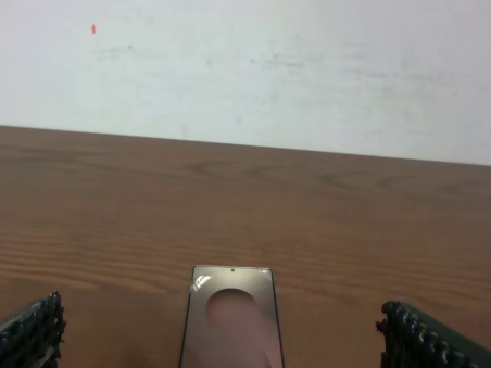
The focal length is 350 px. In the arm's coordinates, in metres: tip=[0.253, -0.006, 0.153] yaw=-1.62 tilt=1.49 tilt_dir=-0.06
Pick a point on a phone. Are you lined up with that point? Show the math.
Phone: at (231, 332)
Going straight down, the gripper lands: below the image
Gap right in the image ≈ 0.016 m
Gap up in the image ≈ 0.123 m
Image right, in the arm's axes = (cos(yaw), sin(yaw)) = (cos(-1.62), sin(-1.62)) = (-0.049, -0.999)
Image up, in the arm's axes = (-sin(yaw), cos(yaw)) = (0.999, -0.049)
Move = gap right × image right + gap up × image up = 0.016 × (-0.049, -0.999) + 0.123 × (0.999, -0.049) = (0.122, -0.022) m
Target = tip + move = (0.253, -0.006) + (0.122, -0.022) = (0.375, -0.028) m
Length of the move = √(0.122² + (-0.022)²) = 0.124 m
Lined up (within 0.02 m)? 0.124 ≥ 0.02, so no
